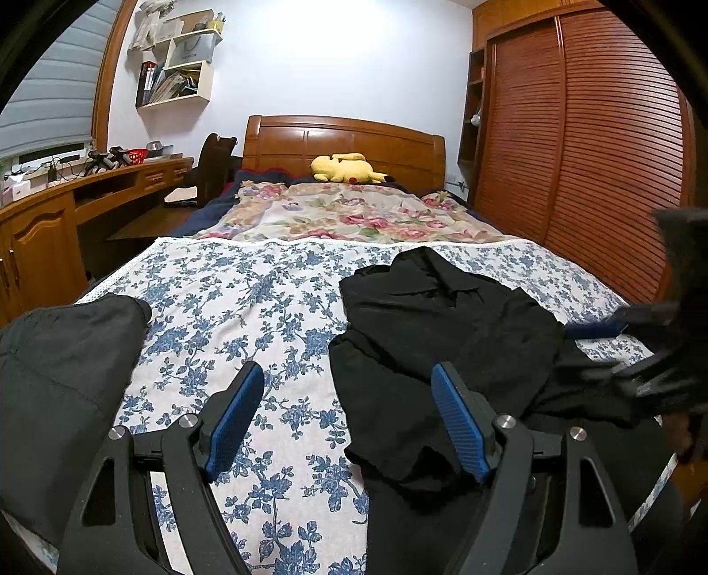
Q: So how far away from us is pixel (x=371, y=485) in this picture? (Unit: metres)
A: Approximately 0.170 metres.
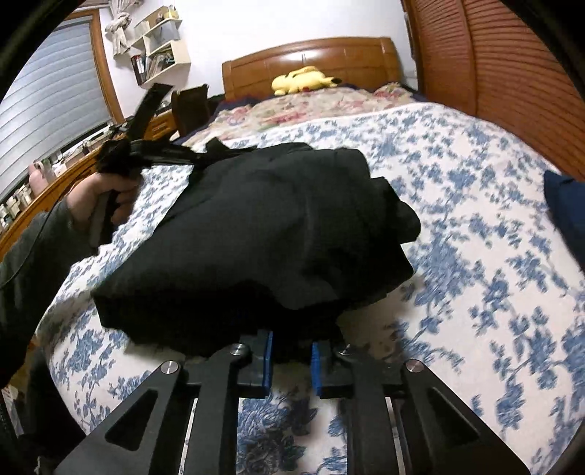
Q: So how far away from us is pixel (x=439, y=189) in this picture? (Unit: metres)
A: Approximately 0.250 metres.
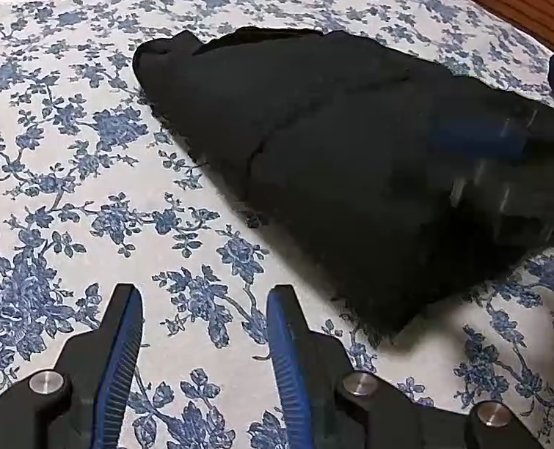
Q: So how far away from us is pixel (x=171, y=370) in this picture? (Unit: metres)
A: Approximately 0.203 metres.
